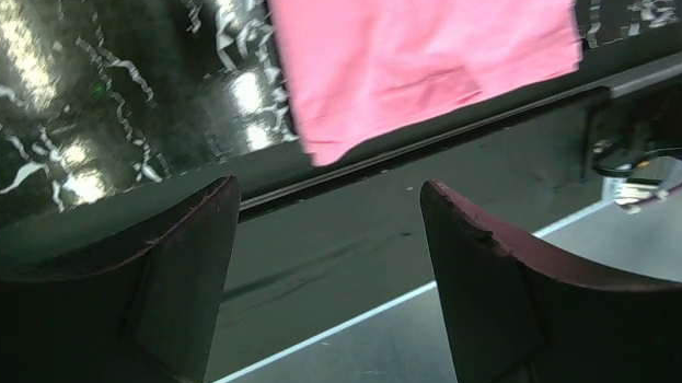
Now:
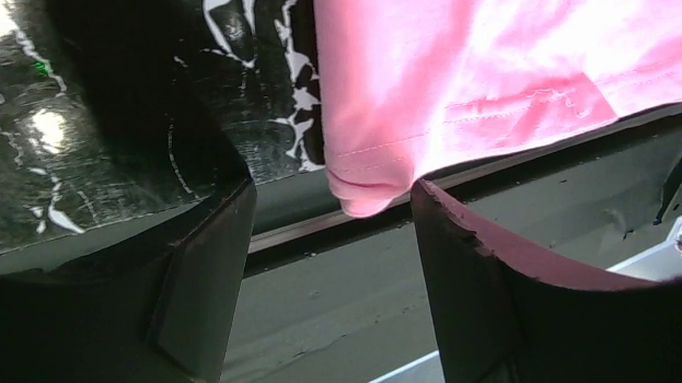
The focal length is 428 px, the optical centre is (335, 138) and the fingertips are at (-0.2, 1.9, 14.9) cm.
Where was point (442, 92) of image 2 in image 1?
[361, 83]
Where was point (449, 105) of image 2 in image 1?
[371, 92]
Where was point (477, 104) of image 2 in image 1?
[390, 89]
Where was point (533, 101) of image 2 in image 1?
[427, 84]
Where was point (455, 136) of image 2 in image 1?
[378, 110]
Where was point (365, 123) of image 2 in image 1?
[314, 104]
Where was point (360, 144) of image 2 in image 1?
[313, 116]
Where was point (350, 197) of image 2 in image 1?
[313, 150]
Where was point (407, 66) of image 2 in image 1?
[335, 69]
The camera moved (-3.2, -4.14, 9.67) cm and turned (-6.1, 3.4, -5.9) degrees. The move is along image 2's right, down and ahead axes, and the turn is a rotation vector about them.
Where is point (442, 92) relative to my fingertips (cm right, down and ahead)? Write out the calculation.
Match in image 1: (361, 83)
Lens distortion: small
Without the rotation = (361, 83) rotated by (6.1, -3.4, 5.9) degrees = (344, 38)
Parallax in x = 344 − 442 = -98 px
Pixels from centre = 344 − 335 = 9 px
Depth = (focal length × move right − pixels from centre × move ahead) ÷ parallax = (428 × (-3.2) − 9 × 9.67) ÷ (-98) = (-1369.6 − 87.03) ÷ (-98) = -1456.63 ÷ (-98) = 14.9 cm
Right of the camera = (x − centre x) × depth ÷ focal length = (442 − 335) × 14.9 ÷ 428 = 3.7 cm
Down from the camera = (y − centre y) × depth ÷ focal length = (92 − 138) × 14.9 ÷ 428 = -1.6 cm
From the fingertips = (right, down, depth) − fingertips = (3.7, -1.6, 14.9) − (-0.2, 1.9, 14.9) = (3.9, -3.5, 0.0) cm
Would closing now pinch that exact spot? no
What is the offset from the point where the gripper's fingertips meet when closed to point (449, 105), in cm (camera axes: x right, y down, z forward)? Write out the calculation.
Match in image 1: (371, 92)
Lens distortion: small
Without the rotation = (371, 92) rotated by (6.1, -3.4, 5.9) degrees = (353, 48)
Parallax in x = 353 − 449 = -96 px
Pixels from centre = 353 − 335 = 18 px
Depth = (focal length × move right − pixels from centre × move ahead) ÷ parallax = (428 × (-3.2) − 18 × 9.67) ÷ (-96) = (-1369.6 − 174.06) ÷ (-96) = -1543.66 ÷ (-96) = 16.1 cm
Right of the camera = (x − centre x) × depth ÷ focal length = (449 − 335) × 16.1 ÷ 428 = 4.3 cm
Down from the camera = (y − centre y) × depth ÷ focal length = (105 − 138) × 16.1 ÷ 428 = -1.2 cm
From the fingertips = (right, down, depth) − fingertips = (4.3, -1.2, 16.1) − (-0.2, 1.9, 14.9) = (4.5, -3.1, 1.2) cm
Would closing now pinch that exact spot? no
